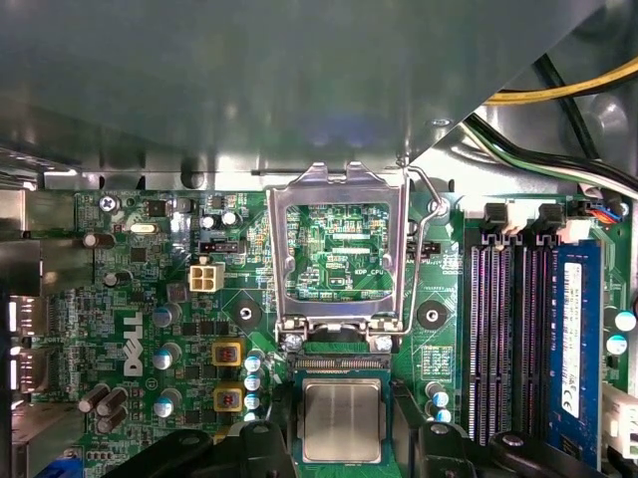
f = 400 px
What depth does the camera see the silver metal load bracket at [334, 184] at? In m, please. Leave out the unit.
0.133
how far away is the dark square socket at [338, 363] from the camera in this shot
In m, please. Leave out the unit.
0.155
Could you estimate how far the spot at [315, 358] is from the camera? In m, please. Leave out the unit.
0.154
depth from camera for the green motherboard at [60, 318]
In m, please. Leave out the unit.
0.161
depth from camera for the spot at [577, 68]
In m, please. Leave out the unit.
0.167
